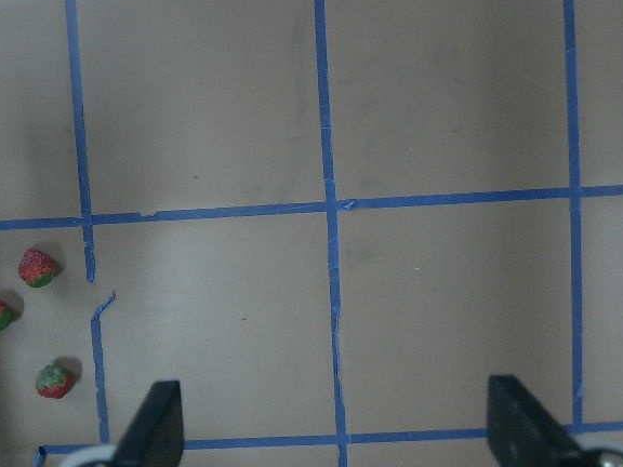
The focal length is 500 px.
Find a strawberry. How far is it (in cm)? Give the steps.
Location: (38, 267)
Edge pixels: (24, 255), (49, 280)
Apparent size = √((49 − 24)² + (280 − 255)²) = 35 px
Physical size ≈ 3.5 cm
Distance from the camera = focal length × physical size / apparent size = 500 × 3.5 / 35 = 50.0 cm
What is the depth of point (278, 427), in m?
0.512
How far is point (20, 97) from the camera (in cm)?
49.6
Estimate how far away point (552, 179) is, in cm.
48.5
